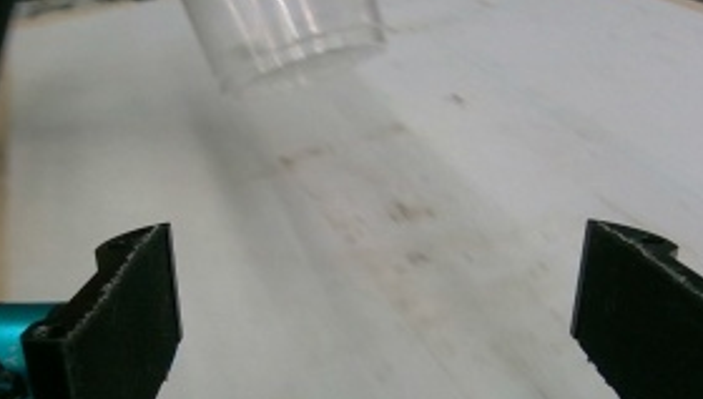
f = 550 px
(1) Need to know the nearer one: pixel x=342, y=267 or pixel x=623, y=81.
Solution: Pixel x=342, y=267 is closer to the camera.
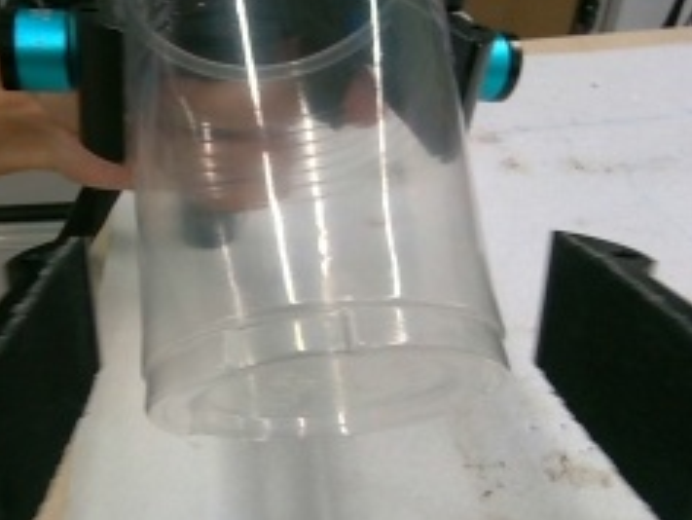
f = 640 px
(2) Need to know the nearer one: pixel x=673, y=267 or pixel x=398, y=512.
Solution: Pixel x=398, y=512 is closer to the camera.
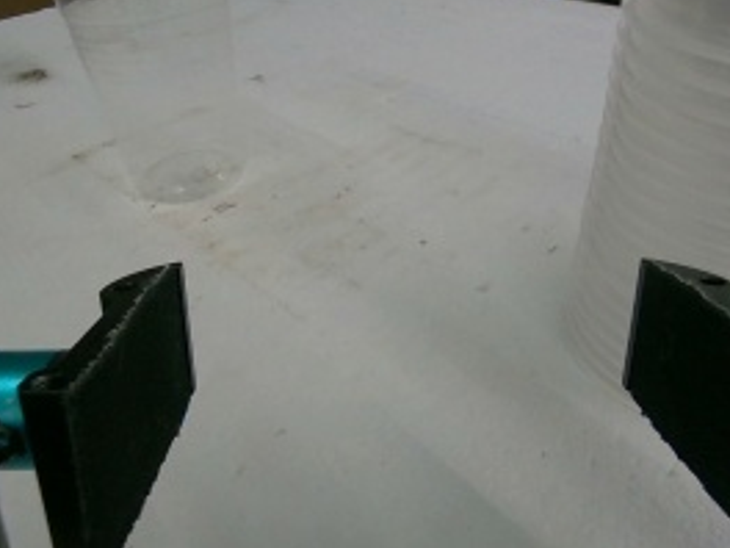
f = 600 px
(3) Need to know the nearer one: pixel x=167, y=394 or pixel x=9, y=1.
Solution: Pixel x=167, y=394 is closer to the camera.
